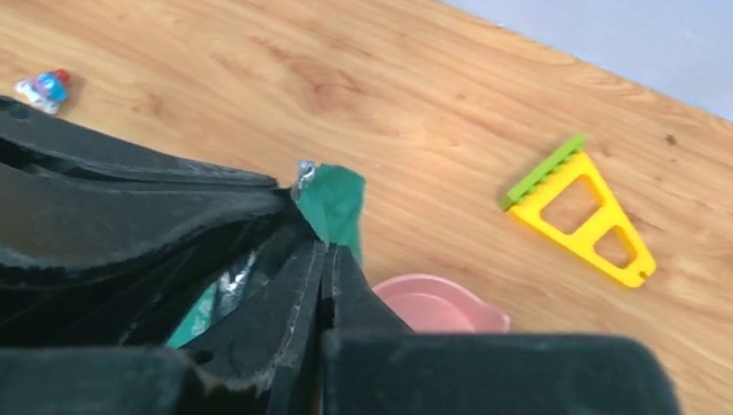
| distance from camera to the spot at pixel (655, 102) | 22.6 in |
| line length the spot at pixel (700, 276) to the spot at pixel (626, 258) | 2.8 in |
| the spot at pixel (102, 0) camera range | 22.5 in |
